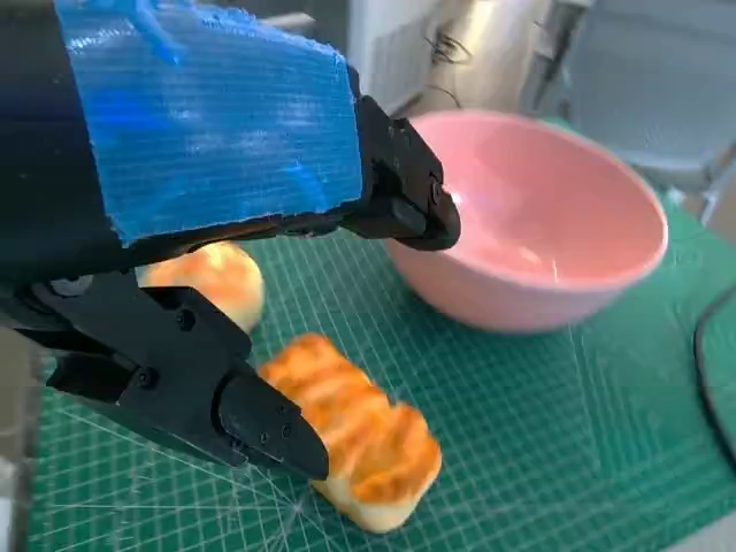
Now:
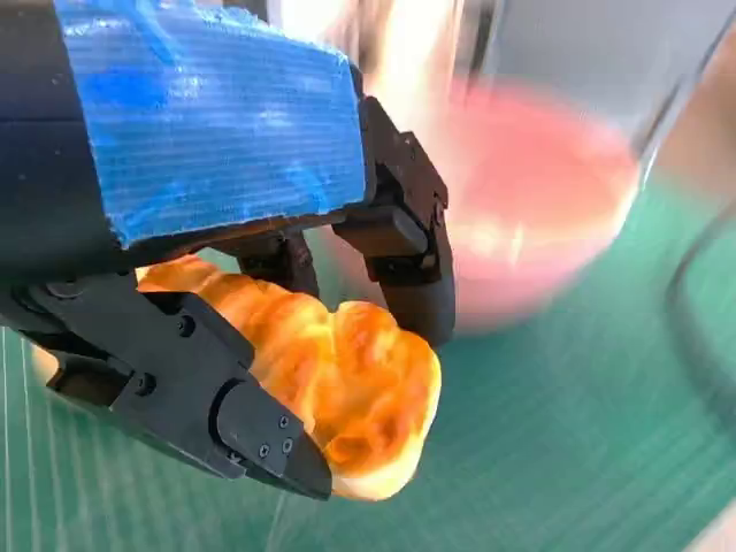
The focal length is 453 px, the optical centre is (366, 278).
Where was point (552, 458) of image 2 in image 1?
[557, 459]
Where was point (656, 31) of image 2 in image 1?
out of view
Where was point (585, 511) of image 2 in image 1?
[579, 507]
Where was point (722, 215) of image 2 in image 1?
out of view
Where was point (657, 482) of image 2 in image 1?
[647, 495]
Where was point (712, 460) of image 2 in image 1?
[702, 486]
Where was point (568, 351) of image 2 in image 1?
[588, 370]
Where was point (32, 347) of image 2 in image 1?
hidden
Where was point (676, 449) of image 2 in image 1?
[671, 471]
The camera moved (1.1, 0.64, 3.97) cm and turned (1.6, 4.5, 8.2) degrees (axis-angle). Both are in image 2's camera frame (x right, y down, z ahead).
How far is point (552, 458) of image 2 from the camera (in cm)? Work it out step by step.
Same point in image 1: (557, 459)
Lens distortion: small
Corrected for the turn = (557, 459) rotated by (-1.6, -4.5, -8.2) degrees = (542, 442)
Shift in y = 442 - 458 = -16 px
Pixels from centre = 442 - 278 = 164 px
Depth = (focal length * move down - pixels from centre * move ahead) / shift = (453 * 0.64 - 164 * 3.97) / (-16) = (289.92 - 651.08) / (-16) = -361.16 / (-16) = 22.6 cm
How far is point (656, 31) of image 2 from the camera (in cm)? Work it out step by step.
Same point in image 1: out of view, so can't triangulate
Depth by eye ~ 91.9 cm
